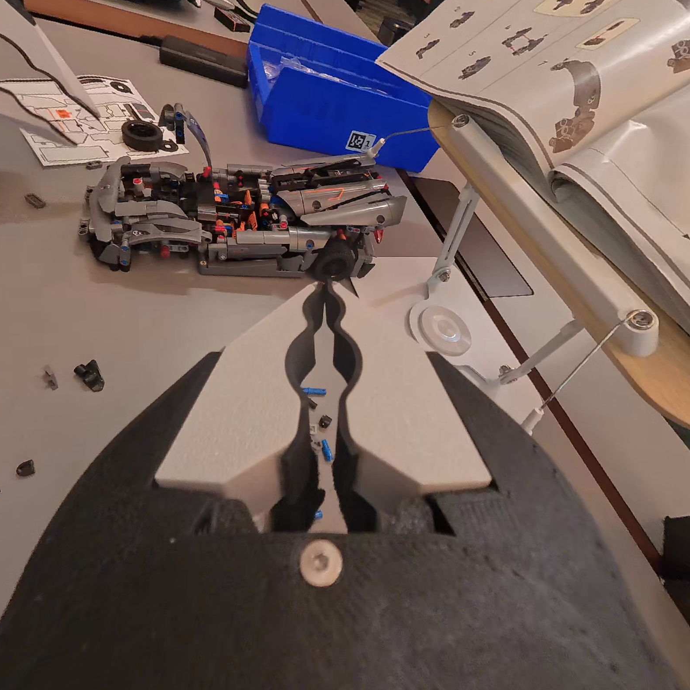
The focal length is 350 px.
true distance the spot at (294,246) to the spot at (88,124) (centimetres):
29.6
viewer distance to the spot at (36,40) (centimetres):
22.3
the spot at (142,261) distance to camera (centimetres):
30.6
